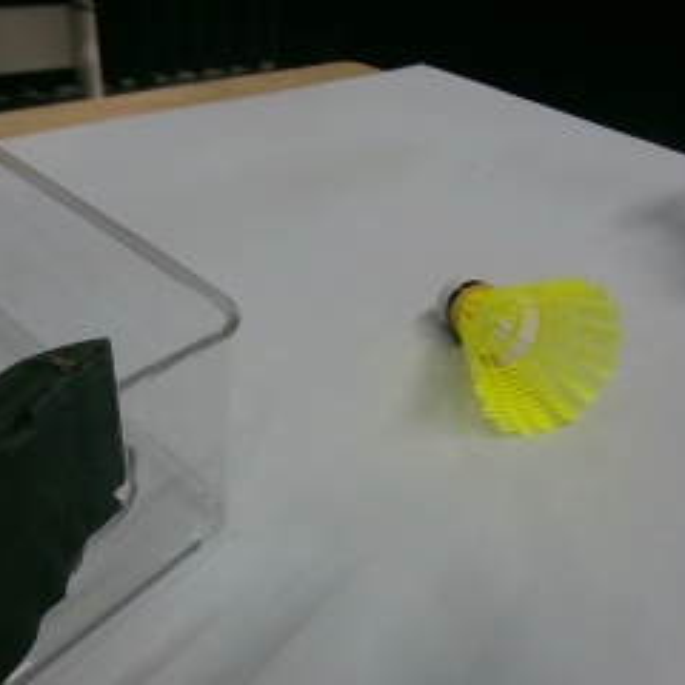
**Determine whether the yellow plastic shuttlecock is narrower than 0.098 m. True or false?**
True.

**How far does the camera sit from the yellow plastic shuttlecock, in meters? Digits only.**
0.271

